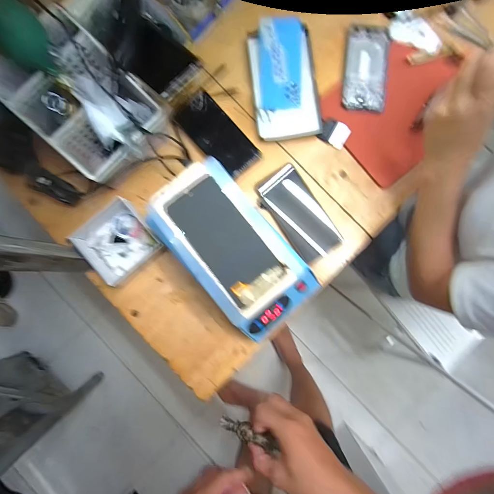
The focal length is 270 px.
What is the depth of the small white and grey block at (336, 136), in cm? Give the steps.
Edge pixels: (322, 121), (349, 137)
Real span ≈ 5.4 cm
Span in pixels = √((349 − 322)² + (137 − 121)²) = 31 px
Distance = focal length × real span / span in pixels = 270 × 5.4 / 31 = 47.0 cm
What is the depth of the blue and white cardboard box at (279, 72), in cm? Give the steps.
Edge pixels: (273, 17), (291, 139)
Real span ≈ 21.4 cm
Span in pixels = √((291 − 273)² + (139 − 17)²) = 123 px
Distance = focal length × real span / span in pixels = 270 × 21.4 / 123 = 47.0 cm
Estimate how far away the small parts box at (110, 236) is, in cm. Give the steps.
Edge pixels: (88, 264), (142, 220)
Real span ≈ 11.5 cm
Span in pixels = √((142 − 88)² + (264 − 220)²) = 70 px
Distance = focal length × real span / span in pixels = 270 × 11.5 / 70 = 44.4 cm
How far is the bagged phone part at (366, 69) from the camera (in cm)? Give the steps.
Edge pixels: (370, 26), (362, 111)
Real span ≈ 15.0 cm
Span in pixels = √((370 − 362)² + (111 − 26)²) = 85 px
Distance = focal length × real span / span in pixels = 270 × 15.0 / 85 = 47.6 cm
